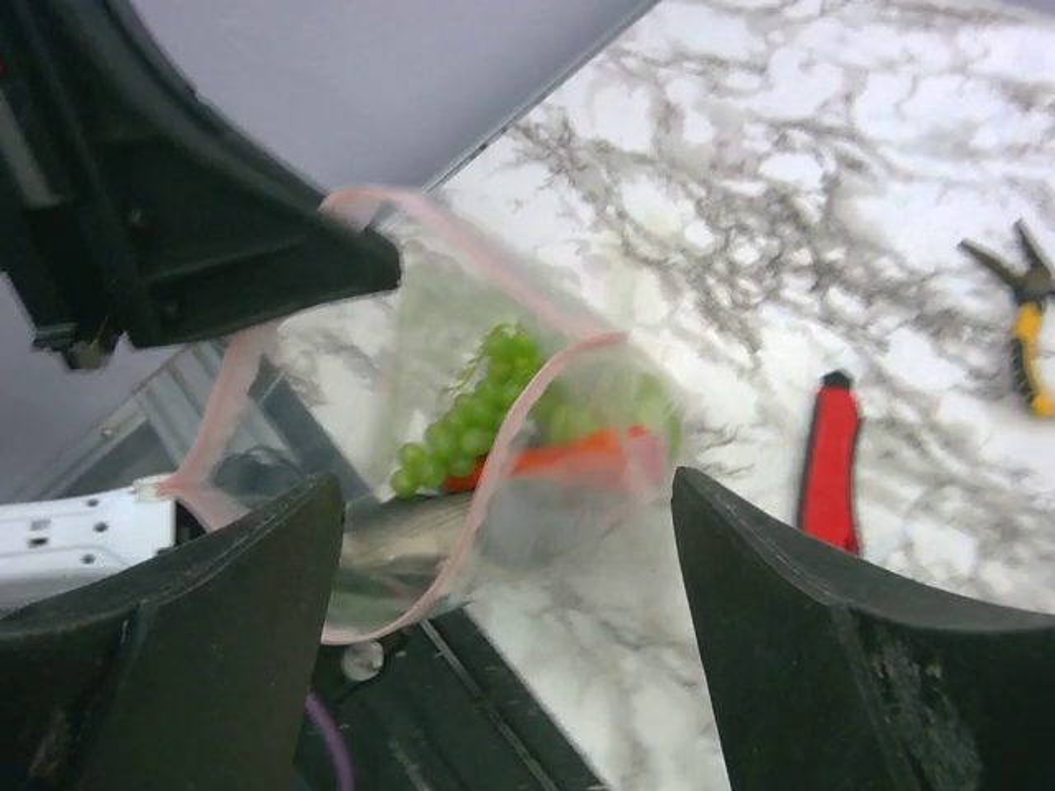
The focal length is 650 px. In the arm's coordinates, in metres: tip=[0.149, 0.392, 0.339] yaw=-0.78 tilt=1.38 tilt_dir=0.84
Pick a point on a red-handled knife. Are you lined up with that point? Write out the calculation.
Red-handled knife: at (826, 495)
Spot straight below the gripper: (648, 656)
Gap right in the image ~ 0.126 m
Gap up in the image ~ 0.091 m
Image right, in the arm's axes = (cos(yaw), sin(yaw)) = (cos(-0.78), sin(-0.78)) = (0.711, -0.703)
Image up, in the arm's axes = (-sin(yaw), cos(yaw)) = (0.703, 0.711)
Move = gap right * image right + gap up * image up = 0.126 * (0.711, -0.703) + 0.091 * (0.703, 0.711) = (0.154, -0.024) m
New position = tip + move = (0.149, 0.392) + (0.154, -0.024) = (0.303, 0.368) m
Length of the move = sqrt(0.154**2 + (-0.024)**2) = 0.156 m
Lined up (within 0.02 m)? 0.156 >= 0.02, so no
